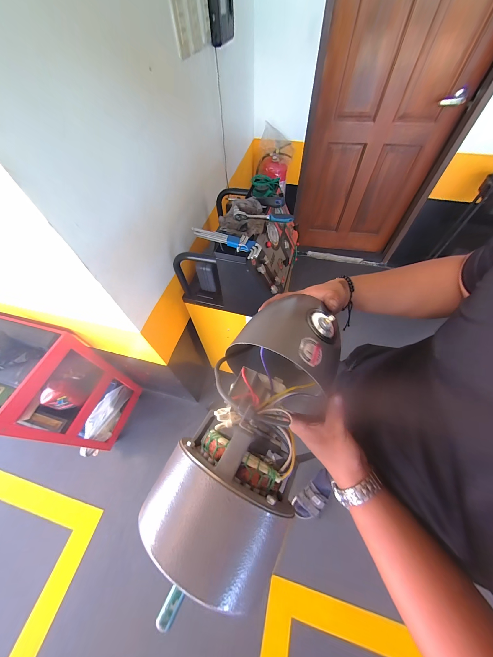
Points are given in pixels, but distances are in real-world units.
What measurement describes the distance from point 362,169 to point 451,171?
1.553 feet

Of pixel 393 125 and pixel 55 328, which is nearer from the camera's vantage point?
pixel 55 328

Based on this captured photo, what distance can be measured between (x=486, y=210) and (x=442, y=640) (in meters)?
1.715

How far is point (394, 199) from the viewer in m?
1.602

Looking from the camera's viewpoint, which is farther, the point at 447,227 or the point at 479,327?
the point at 447,227

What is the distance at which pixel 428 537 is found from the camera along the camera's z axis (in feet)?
0.903

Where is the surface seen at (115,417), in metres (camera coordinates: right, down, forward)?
(-0.696, 0.470, 1.187)

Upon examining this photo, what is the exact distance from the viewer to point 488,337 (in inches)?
8.06

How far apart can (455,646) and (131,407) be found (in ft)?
4.462

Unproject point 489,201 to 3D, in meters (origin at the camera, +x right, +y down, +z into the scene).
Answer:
(1.249, -0.651, 1.150)

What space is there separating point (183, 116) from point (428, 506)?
1122 millimetres

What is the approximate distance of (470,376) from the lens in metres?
0.213

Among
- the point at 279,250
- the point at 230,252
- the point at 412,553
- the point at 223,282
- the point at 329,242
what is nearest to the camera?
the point at 412,553

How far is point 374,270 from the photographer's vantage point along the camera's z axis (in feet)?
6.246

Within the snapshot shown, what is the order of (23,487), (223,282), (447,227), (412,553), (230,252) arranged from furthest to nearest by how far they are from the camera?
(447,227), (23,487), (223,282), (230,252), (412,553)

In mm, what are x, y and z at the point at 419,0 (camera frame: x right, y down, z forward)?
(801, -1513, 1033)

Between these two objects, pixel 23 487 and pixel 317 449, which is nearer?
pixel 317 449

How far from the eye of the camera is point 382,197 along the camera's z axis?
159.9cm

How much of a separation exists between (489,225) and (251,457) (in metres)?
1.808

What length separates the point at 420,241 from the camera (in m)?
1.601

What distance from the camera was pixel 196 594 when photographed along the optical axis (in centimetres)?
17.0

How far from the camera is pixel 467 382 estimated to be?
0.215 m

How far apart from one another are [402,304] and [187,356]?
119.5 cm
